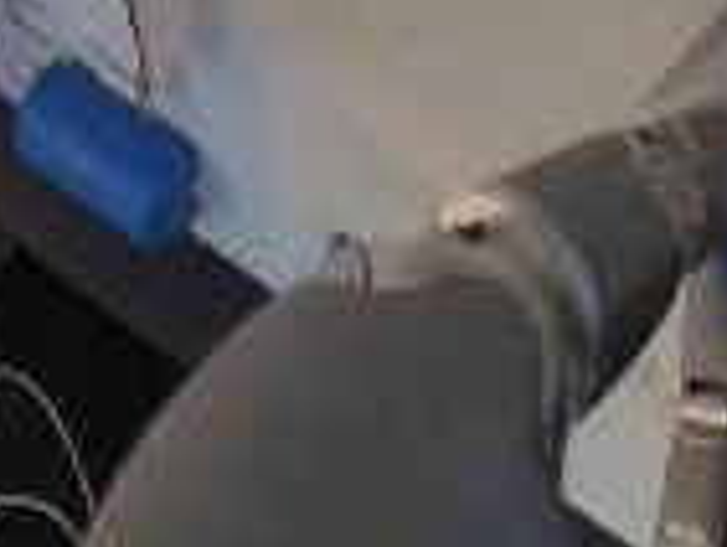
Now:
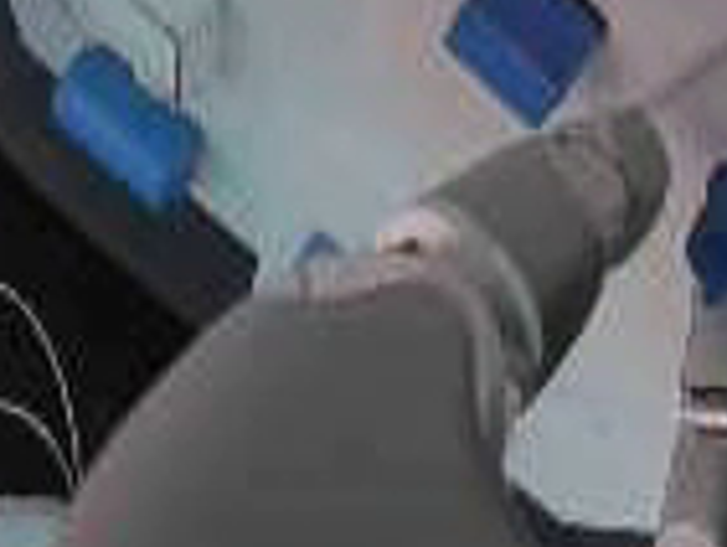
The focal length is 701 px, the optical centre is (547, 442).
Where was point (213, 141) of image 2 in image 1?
[208, 155]
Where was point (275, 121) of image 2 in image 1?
[275, 103]
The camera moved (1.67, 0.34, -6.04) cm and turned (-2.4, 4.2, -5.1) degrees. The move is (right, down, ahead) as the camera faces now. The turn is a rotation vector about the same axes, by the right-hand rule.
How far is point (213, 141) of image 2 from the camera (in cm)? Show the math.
Match in image 1: (208, 155)
Lens distortion: too large to triangulate
Depth by eye ≈ 25.9 cm
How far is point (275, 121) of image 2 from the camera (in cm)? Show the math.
Match in image 1: (275, 103)
Lens distortion: too large to triangulate
Depth by eye ≈ 21.7 cm
